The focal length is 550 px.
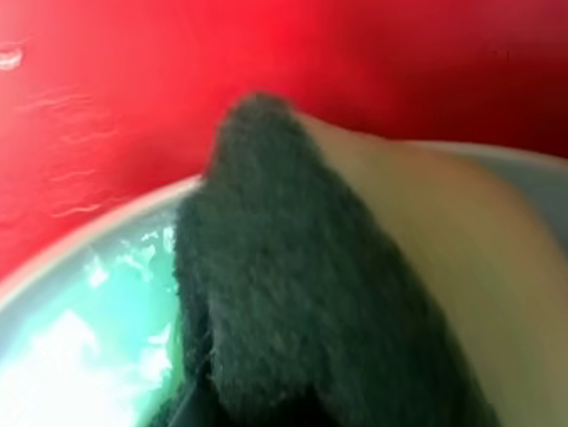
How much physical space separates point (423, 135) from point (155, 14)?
5.2 centimetres

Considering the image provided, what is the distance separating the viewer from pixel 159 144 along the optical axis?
0.095m

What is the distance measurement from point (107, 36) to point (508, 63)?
0.230 feet

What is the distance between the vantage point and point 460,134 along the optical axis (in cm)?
10.1

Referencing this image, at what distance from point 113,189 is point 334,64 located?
0.045 m

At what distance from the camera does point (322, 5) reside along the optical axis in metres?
0.092

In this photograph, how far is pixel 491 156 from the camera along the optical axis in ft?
0.326

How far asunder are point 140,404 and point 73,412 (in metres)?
0.013

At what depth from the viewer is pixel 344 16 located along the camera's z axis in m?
0.093

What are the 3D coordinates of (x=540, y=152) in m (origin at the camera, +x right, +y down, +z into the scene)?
(0.048, -0.011, 0.104)

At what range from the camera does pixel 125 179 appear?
9.6cm

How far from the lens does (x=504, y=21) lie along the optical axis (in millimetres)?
96

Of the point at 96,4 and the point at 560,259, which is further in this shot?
the point at 560,259

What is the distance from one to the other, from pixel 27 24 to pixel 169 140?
1.17 inches

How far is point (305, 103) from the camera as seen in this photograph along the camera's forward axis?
0.315ft

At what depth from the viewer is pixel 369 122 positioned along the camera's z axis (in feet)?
0.323

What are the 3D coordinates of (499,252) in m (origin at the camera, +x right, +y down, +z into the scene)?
(0.040, 0.007, 0.104)

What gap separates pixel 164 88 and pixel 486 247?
0.212 feet

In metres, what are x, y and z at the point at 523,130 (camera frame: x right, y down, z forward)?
(0.044, -0.015, 0.102)
